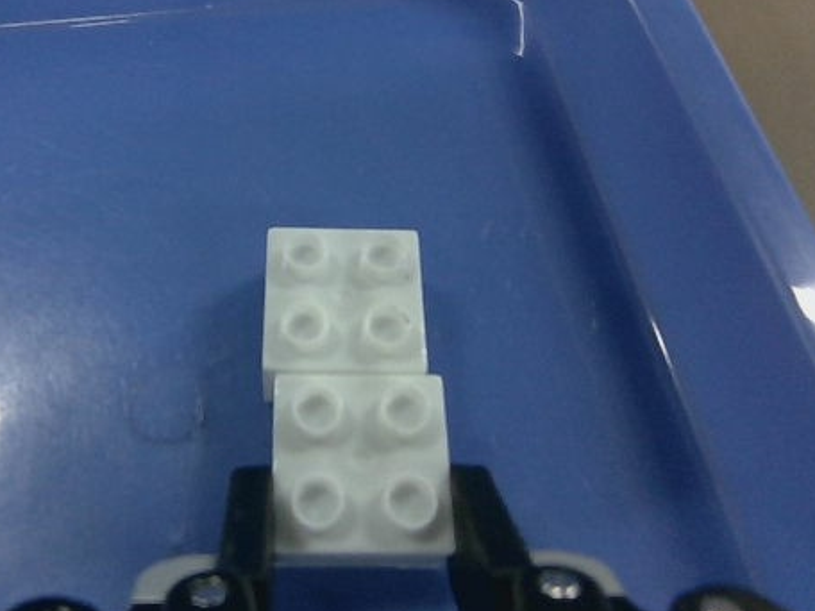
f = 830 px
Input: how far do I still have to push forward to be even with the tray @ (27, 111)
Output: Something like 6.6 cm.
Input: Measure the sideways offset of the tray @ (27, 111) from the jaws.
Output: My estimate is 8.3 cm left.
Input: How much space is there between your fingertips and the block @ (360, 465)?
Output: That's about 2.0 cm.
